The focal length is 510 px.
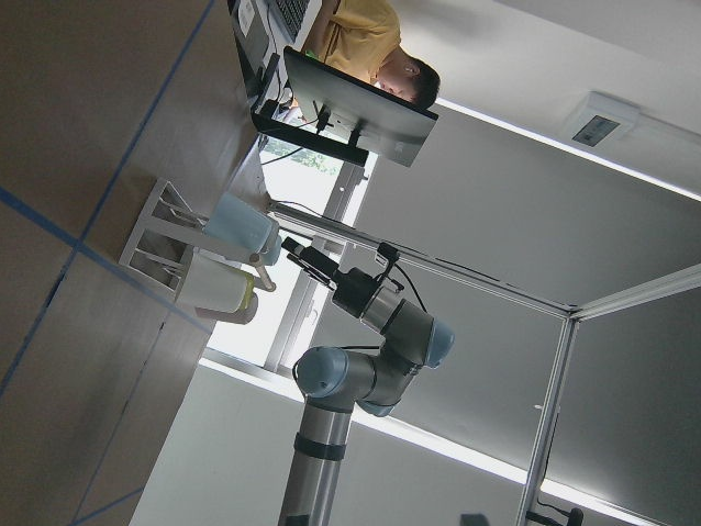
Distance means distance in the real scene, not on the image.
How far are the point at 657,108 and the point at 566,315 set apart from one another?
149.9cm

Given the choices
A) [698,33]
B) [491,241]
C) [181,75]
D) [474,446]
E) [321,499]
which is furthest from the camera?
[491,241]

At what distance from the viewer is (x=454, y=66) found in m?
2.563

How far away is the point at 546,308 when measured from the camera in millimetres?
1415

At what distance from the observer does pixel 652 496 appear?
97.59 inches

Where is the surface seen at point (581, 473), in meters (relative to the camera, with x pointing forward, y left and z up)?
(2.486, -1.131, -1.033)

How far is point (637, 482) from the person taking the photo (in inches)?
98.01

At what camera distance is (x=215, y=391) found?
7.938ft

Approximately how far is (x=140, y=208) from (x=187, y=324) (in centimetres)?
46.4

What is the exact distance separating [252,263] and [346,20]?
5.468 ft

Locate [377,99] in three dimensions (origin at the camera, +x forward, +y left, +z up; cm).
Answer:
(97.5, -5.1, 31.2)

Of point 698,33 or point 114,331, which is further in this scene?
point 698,33

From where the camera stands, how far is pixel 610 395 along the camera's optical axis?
2.574 meters

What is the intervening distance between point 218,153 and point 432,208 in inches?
78.87

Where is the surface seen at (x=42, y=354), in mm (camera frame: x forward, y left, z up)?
(578, 350, -104)

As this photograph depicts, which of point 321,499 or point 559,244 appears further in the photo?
point 559,244

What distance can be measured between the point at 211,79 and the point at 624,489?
2692mm

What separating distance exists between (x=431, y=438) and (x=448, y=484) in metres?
0.216

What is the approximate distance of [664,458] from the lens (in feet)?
8.270

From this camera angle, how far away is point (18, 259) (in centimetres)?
48.1

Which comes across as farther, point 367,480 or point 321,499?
point 367,480

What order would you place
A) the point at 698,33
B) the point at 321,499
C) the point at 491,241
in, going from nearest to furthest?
the point at 321,499, the point at 698,33, the point at 491,241

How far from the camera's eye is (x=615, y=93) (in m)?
2.344
